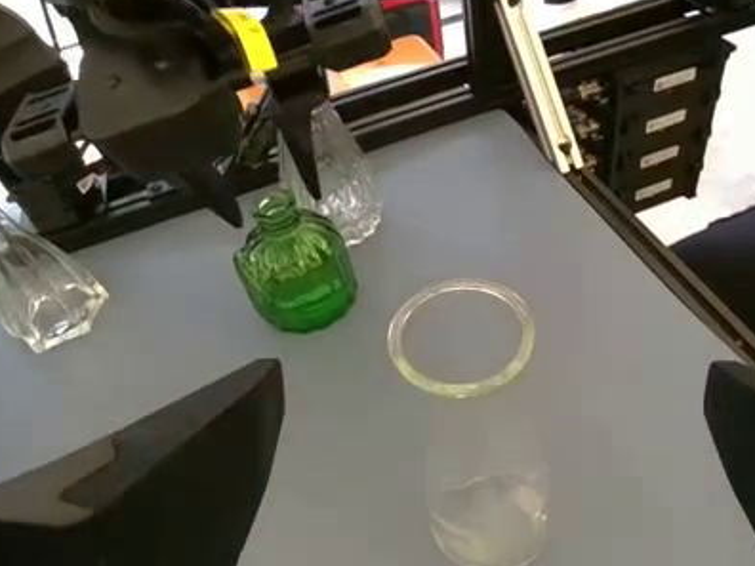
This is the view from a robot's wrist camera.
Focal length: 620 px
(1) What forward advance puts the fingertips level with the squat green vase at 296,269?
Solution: 9.7 inches ahead.
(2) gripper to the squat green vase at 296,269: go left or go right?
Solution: That's left.
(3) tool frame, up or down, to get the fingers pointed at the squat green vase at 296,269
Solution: It's down in the gripper's frame.
